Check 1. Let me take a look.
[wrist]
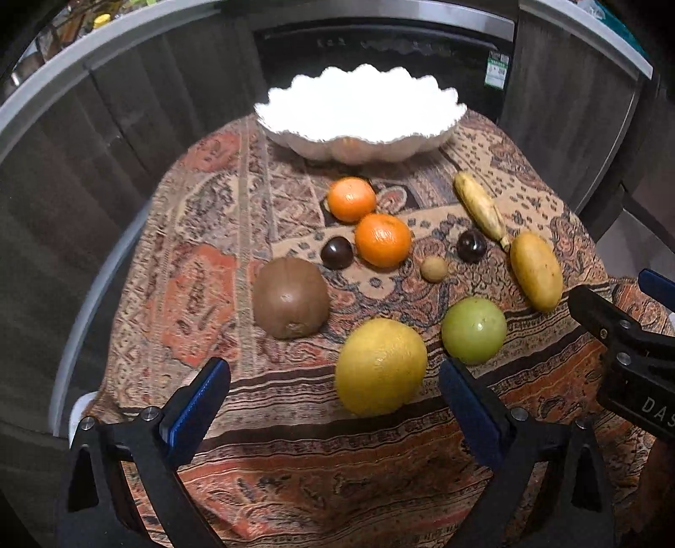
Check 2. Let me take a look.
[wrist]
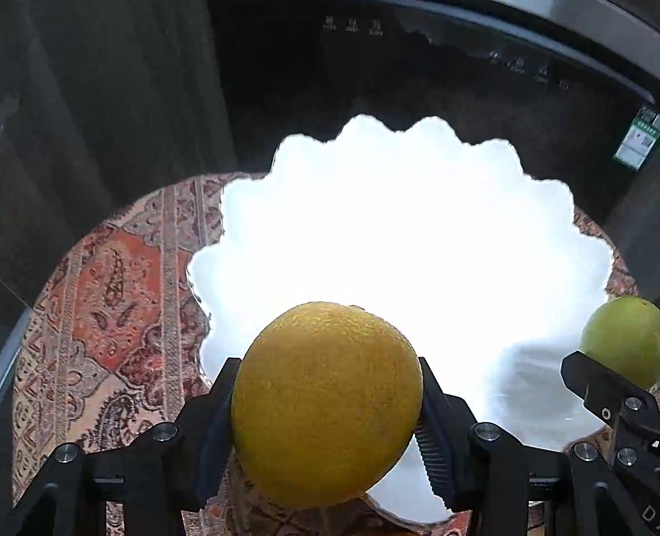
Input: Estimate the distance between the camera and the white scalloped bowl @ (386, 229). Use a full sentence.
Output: The distance from the camera to the white scalloped bowl @ (386, 229) is 280 mm.
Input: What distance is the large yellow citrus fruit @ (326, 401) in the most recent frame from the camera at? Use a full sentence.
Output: The range from the camera to the large yellow citrus fruit @ (326, 401) in the most recent frame is 77 mm.
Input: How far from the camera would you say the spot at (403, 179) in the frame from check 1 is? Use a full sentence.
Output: The depth of the spot at (403, 179) in the frame from check 1 is 277 mm.
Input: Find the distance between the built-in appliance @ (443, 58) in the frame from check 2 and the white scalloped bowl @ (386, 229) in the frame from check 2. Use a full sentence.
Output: The distance separating the built-in appliance @ (443, 58) in the frame from check 2 and the white scalloped bowl @ (386, 229) in the frame from check 2 is roughly 223 mm.
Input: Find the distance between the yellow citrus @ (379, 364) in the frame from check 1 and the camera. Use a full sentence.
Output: The yellow citrus @ (379, 364) in the frame from check 1 has a depth from the camera of 137 mm.
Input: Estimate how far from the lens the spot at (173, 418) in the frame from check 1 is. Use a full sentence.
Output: In camera coordinates, the spot at (173, 418) in the frame from check 1 has a depth of 65 mm.
